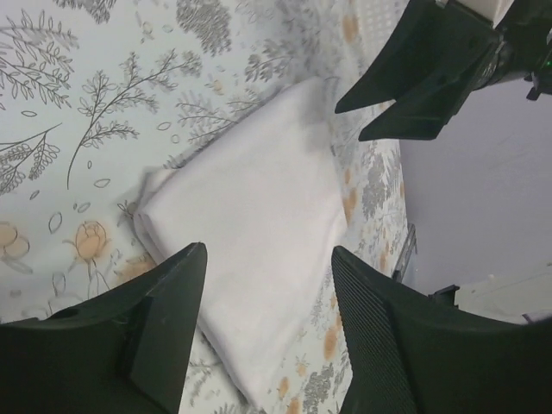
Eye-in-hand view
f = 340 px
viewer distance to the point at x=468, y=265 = 33.9 inches
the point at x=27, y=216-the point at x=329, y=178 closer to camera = the point at x=27, y=216
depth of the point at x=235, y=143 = 9.7 inches
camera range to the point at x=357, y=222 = 20.5 inches
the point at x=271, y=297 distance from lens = 11.0 inches
